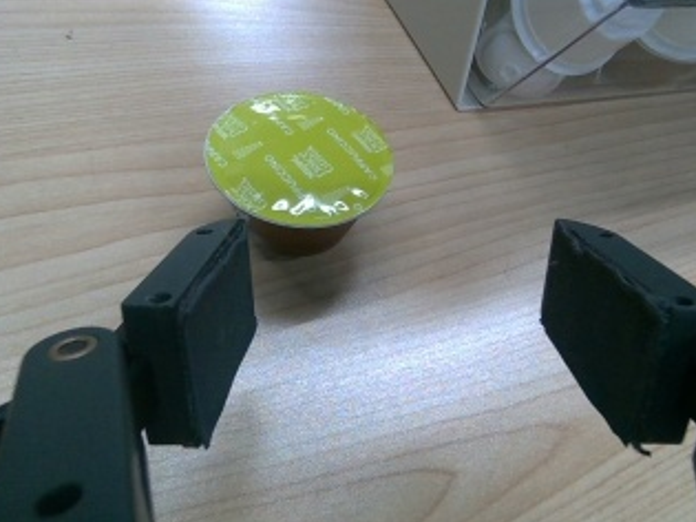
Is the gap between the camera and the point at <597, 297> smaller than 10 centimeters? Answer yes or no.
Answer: Yes
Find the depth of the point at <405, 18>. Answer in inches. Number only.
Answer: 9.5
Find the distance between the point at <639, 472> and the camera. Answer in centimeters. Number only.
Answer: 13.4
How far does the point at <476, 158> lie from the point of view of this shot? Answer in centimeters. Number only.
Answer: 19.9
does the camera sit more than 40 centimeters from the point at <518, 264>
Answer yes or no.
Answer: No
